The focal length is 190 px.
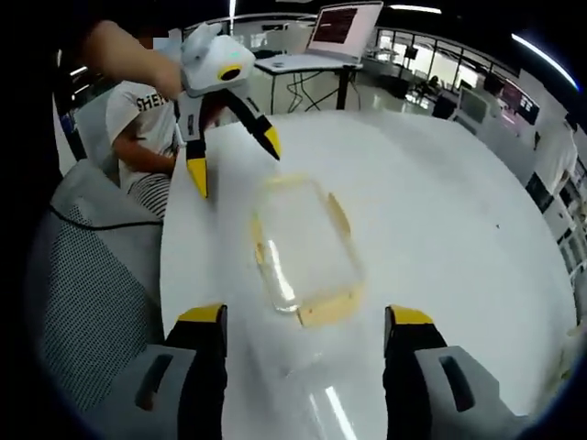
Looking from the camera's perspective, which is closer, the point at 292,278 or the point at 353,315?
the point at 353,315

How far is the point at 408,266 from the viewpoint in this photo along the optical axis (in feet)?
0.698

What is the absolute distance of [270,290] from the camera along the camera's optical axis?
194 millimetres

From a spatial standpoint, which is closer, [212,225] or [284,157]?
[212,225]

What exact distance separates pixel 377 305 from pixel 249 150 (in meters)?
0.336

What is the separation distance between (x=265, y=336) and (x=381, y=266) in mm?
151

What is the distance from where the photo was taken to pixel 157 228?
23.1 centimetres

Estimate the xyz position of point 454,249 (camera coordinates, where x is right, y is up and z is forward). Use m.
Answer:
(0.236, -0.041, 0.226)

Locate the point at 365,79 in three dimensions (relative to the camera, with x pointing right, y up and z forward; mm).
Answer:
(1511, 3342, 3408)

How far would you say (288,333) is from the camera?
0.167 metres

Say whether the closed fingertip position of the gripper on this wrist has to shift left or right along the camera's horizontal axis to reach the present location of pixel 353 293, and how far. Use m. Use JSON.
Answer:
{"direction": "right", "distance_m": 0.046}

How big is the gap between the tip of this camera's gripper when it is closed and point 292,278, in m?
0.078

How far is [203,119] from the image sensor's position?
0.198 m

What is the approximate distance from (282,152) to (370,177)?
0.164 meters

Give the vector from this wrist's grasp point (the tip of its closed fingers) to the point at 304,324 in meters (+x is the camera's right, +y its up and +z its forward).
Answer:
(-0.007, -0.044, 0.046)

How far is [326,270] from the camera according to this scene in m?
0.209

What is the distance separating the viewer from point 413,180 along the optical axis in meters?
0.317

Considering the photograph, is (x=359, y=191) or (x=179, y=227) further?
(x=359, y=191)

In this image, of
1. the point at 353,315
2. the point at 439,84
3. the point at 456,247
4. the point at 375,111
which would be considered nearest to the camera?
the point at 353,315

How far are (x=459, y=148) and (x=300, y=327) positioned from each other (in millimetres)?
724

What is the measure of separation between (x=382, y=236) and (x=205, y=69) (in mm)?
287

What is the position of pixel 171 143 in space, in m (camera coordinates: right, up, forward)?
(-0.469, 0.291, 0.552)

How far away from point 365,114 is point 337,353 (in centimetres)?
60.5

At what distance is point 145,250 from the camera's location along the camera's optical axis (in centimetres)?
19.5

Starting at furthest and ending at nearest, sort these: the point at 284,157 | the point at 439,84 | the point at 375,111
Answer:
the point at 439,84
the point at 375,111
the point at 284,157

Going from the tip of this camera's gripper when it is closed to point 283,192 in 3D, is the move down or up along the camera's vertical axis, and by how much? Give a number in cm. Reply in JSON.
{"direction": "up", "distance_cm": 9.9}

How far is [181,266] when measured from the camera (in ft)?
0.664
